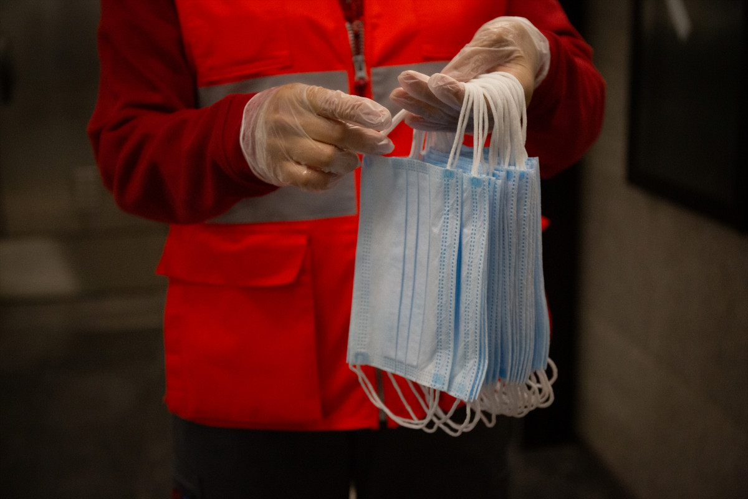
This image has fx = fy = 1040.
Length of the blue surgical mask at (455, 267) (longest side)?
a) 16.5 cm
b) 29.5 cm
b

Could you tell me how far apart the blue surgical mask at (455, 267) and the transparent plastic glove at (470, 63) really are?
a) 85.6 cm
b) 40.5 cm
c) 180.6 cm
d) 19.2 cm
d

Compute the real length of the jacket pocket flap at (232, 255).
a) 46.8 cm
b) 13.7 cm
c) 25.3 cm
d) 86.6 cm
b

